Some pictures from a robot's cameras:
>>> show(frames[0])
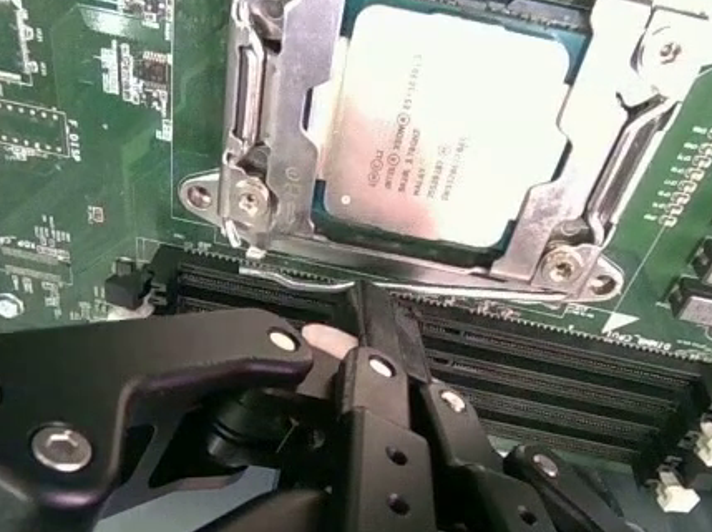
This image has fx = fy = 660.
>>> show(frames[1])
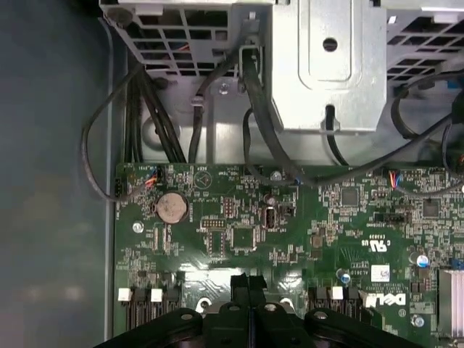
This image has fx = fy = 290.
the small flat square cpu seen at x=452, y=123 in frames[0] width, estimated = 5cm
